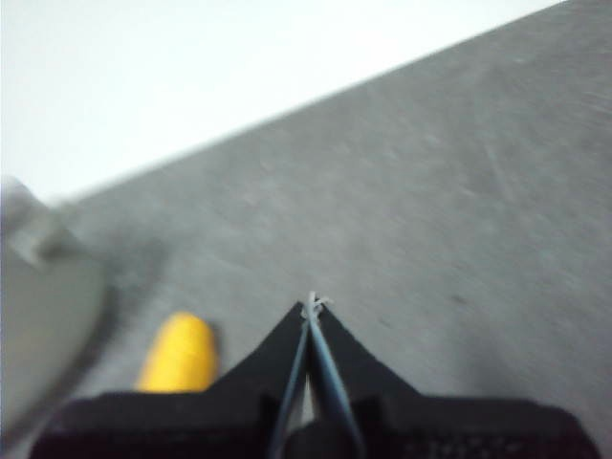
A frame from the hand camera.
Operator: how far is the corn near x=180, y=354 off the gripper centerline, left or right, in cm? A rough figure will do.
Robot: Left by 10 cm
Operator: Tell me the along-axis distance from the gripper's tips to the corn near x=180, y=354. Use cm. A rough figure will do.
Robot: Around 15 cm
